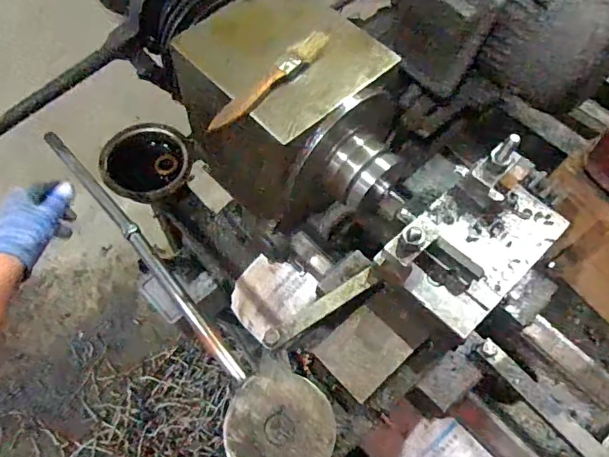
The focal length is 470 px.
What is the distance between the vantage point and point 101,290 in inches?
57.67

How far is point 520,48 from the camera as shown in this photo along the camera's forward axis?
23.73 inches

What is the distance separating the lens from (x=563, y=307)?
66.8cm

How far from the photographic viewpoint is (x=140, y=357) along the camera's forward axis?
4.306ft

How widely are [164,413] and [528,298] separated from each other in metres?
0.99

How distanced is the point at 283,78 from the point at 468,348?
1.068ft

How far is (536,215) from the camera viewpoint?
499 millimetres

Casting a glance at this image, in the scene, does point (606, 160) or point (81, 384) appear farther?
point (81, 384)

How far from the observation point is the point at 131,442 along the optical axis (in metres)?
1.16

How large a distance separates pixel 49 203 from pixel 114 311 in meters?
0.98

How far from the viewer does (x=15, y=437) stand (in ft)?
3.98

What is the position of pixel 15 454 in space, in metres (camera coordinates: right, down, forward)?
(-0.774, 0.606, 1.205)

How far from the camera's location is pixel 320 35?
454mm

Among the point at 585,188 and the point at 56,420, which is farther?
the point at 56,420

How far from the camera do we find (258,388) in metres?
0.43

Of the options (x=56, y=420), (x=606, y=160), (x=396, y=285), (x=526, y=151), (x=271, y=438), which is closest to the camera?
(x=271, y=438)

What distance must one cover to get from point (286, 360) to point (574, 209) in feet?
1.37

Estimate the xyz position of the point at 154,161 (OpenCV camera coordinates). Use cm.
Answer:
(-22.6, -10.1, 70.1)

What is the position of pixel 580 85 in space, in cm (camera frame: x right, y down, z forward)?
(34.6, -17.9, 61.4)

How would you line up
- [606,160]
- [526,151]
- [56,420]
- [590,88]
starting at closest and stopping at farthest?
[606,160] < [590,88] < [526,151] < [56,420]

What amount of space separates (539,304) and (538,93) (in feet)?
0.96

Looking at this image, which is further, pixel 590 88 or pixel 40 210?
pixel 590 88

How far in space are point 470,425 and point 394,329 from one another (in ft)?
0.39
